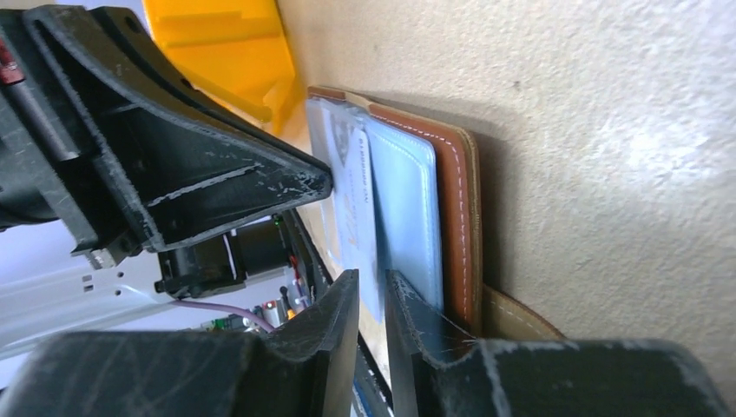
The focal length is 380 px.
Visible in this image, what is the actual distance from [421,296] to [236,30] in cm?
20.3

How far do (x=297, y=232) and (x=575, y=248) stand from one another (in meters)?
0.394

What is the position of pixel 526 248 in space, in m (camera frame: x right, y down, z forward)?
(0.033, 0.008, 0.083)

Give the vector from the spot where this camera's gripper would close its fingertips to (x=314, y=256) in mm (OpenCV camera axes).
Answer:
(-59, 17, 232)

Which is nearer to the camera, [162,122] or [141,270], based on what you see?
[162,122]

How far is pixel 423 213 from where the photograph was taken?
104 mm

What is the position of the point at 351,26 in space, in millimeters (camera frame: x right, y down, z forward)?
(-9, -71, 143)

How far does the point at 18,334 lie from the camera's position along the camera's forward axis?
0.366 m

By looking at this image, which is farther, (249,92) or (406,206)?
(249,92)

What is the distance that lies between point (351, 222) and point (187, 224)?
3.07 inches

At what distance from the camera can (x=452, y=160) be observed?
8.6 centimetres

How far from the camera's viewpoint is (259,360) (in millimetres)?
35

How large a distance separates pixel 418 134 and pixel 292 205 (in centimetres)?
9.6

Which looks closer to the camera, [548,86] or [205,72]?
[548,86]

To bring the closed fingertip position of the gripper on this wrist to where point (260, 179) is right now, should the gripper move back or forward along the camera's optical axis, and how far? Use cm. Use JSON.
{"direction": "forward", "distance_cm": 2.6}

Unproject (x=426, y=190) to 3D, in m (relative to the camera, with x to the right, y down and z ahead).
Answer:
(0.013, -0.006, 0.099)

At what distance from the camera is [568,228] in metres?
0.070

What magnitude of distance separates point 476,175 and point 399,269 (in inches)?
2.21

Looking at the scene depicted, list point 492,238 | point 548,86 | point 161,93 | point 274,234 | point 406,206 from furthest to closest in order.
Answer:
point 274,234 → point 161,93 → point 406,206 → point 492,238 → point 548,86

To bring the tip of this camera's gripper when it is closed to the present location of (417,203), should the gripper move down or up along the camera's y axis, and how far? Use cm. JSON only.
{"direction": "up", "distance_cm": 2.9}

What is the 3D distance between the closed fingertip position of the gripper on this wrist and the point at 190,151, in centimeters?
9.7

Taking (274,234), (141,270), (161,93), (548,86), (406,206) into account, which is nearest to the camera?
(548,86)

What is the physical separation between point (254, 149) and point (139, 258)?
31.7cm

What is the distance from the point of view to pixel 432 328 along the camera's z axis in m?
0.085

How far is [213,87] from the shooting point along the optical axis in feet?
0.736

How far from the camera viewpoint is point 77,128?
14.1cm

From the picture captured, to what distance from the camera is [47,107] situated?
13.3 cm
